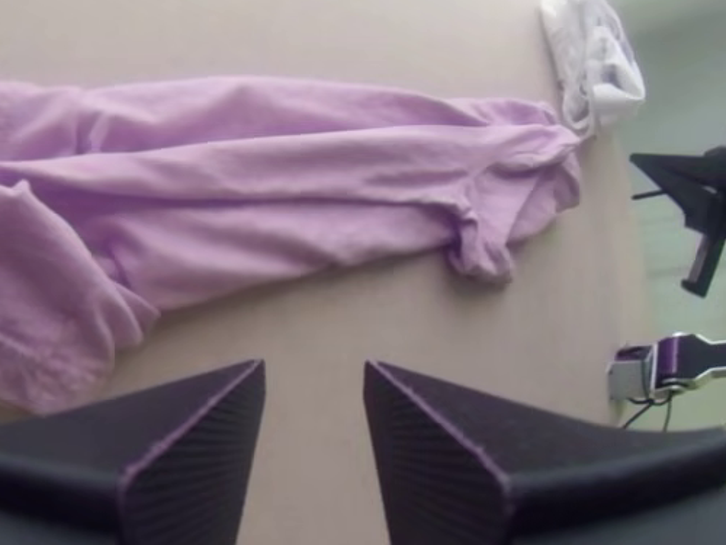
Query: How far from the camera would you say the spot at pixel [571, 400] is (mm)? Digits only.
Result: 540
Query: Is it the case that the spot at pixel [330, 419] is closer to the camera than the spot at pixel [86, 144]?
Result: no
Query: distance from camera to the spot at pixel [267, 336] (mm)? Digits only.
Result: 264
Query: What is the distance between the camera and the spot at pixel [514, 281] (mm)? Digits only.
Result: 459
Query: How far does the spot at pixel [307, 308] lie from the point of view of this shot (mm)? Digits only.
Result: 284
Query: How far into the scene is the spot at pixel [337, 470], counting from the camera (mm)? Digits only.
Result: 287
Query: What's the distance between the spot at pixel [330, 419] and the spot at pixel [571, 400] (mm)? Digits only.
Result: 371
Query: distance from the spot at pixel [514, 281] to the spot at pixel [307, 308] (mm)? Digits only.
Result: 248
